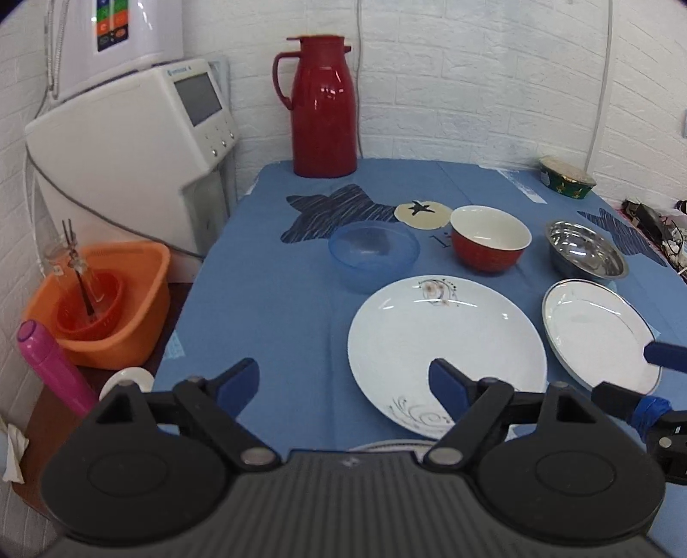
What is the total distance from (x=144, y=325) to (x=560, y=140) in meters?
1.03

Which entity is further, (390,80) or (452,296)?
(390,80)

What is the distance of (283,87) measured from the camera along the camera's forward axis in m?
0.56

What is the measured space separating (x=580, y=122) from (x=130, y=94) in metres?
1.03

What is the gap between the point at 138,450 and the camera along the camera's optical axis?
5.2 cm

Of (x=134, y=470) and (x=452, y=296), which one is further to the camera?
(x=452, y=296)

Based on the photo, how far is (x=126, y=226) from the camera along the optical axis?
1.726ft

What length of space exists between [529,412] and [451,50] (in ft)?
2.43

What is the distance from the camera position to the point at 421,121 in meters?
0.66

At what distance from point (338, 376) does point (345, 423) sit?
0.05 meters

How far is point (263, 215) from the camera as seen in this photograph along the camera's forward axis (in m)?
0.49

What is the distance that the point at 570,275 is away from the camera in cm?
36.0

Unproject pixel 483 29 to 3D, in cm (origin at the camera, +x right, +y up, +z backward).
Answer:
(28.8, 57.2, -50.1)

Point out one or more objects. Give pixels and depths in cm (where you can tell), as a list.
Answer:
- blue plastic bowl (374, 253): 40.8 cm
- white appliance (129, 142): 41.3 cm
- pink bottle (56, 369)
- red thermos jug (324, 107): 53.9 cm
- steel bowl (586, 249): 39.6 cm
- green tin (567, 176): 59.3 cm

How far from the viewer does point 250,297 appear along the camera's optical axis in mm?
347

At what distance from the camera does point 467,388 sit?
107 millimetres

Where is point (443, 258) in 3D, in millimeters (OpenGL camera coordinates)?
(115, 34, -407)

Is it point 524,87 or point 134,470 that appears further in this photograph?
point 524,87
